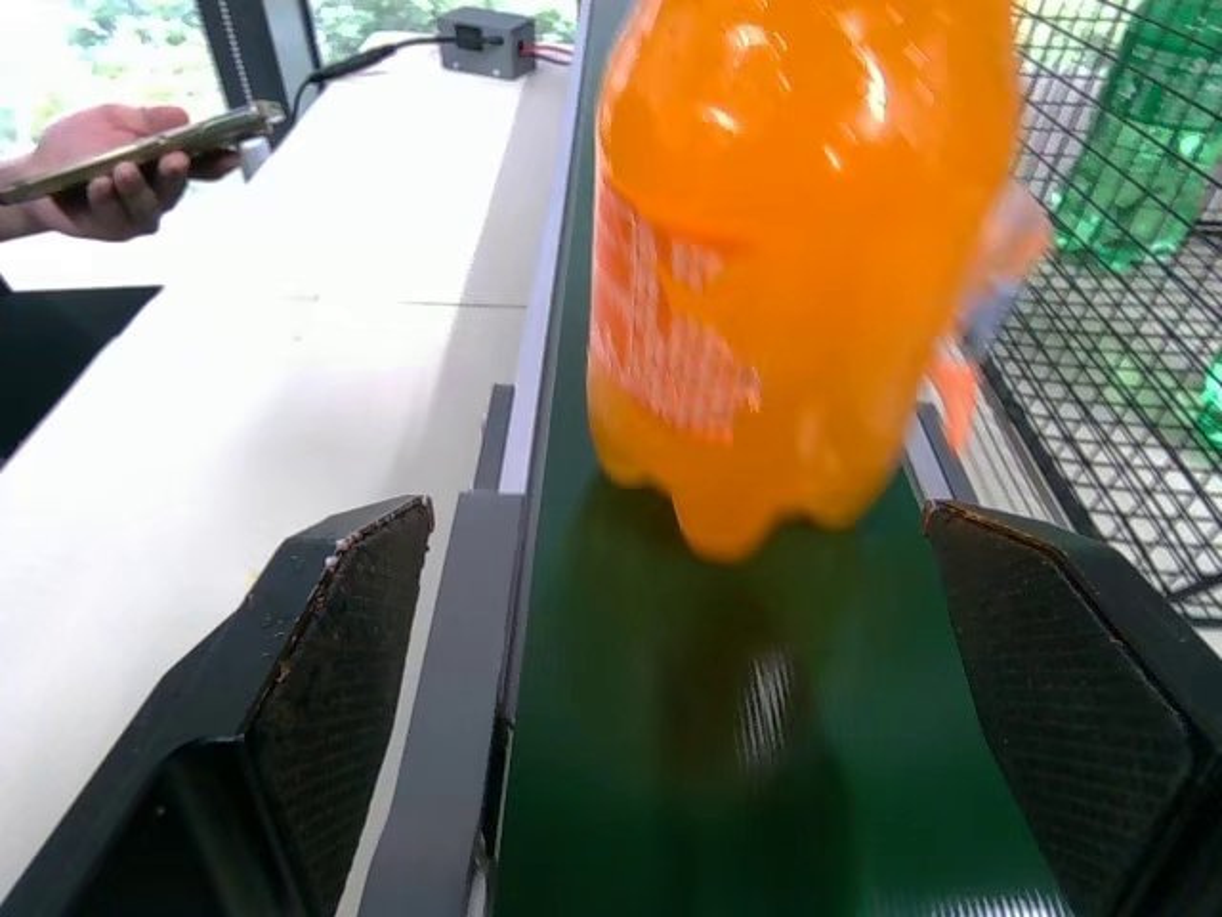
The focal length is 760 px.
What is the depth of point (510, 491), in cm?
16.2
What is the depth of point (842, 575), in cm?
14.5
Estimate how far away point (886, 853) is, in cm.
10.9
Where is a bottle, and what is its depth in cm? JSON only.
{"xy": [802, 266], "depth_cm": 10.3}
